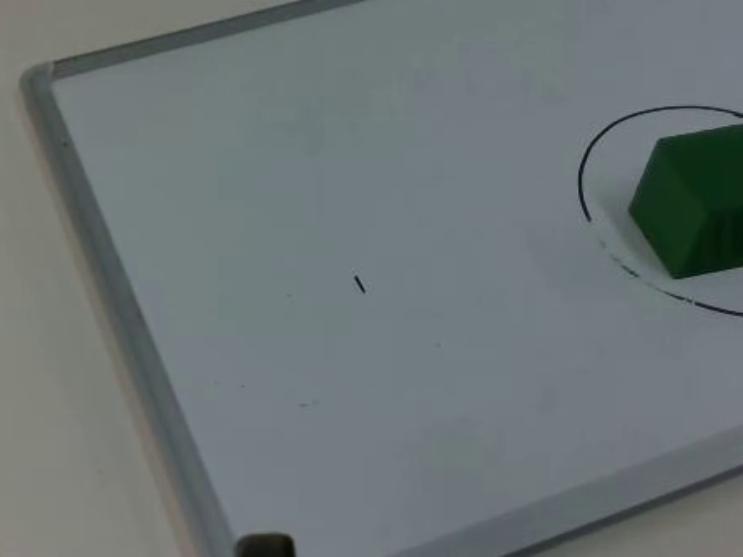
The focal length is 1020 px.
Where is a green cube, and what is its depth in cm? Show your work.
Location: (705, 202)
Opposite edges: (693, 133), (717, 269)
Apparent size = √((717 - 693)² + (269 - 133)²) = 138 px
True size ≈ 6.8 cm
Depth = focal length · true size / apparent size = 1020 · 6.8 / 138 = 50.3 cm
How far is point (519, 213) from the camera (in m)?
0.542
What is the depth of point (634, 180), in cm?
55.6
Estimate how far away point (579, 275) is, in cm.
51.3
